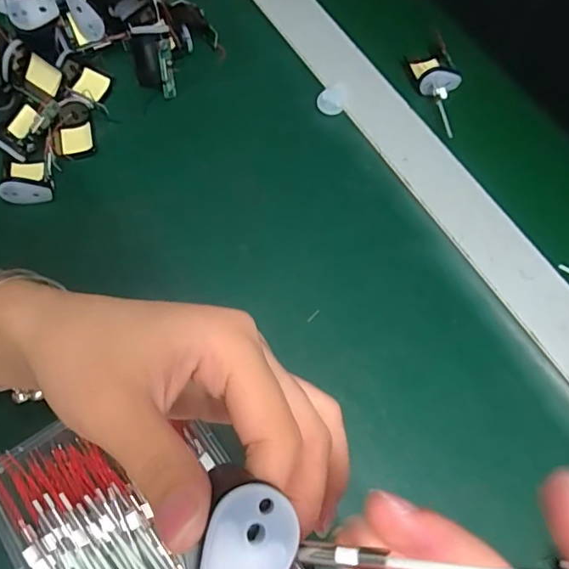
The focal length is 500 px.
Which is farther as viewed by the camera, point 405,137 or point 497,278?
point 405,137

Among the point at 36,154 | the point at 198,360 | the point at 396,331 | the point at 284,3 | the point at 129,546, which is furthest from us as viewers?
the point at 284,3

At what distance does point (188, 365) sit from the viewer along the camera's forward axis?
0.147 m

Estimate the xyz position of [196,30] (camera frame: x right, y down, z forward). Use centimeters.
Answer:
(-7.7, -21.8, 44.0)

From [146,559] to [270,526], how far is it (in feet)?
0.543

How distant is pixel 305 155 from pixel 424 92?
0.126m

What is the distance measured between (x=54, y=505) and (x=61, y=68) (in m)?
0.328

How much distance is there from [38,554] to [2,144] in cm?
29.9

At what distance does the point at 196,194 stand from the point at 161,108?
0.092 m

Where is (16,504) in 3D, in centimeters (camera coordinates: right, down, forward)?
(-13.5, 11.0, 23.5)

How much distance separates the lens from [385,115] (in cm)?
42.2

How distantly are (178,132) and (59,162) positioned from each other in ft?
0.316

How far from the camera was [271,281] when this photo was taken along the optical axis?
36.2cm

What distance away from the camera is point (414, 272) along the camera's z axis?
0.363 m

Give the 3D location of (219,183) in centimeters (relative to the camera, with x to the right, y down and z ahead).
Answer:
(-5.1, -7.8, 38.8)

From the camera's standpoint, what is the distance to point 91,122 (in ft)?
1.315

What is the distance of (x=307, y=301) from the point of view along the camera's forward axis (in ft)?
1.159

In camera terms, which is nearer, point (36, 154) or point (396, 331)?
point (396, 331)

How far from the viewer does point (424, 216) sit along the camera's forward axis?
385 mm

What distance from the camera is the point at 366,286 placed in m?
0.356

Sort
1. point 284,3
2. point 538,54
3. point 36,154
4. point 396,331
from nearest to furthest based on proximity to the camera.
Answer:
point 396,331 < point 36,154 < point 284,3 < point 538,54

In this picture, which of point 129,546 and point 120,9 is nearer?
point 129,546

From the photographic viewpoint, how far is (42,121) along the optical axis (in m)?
0.374
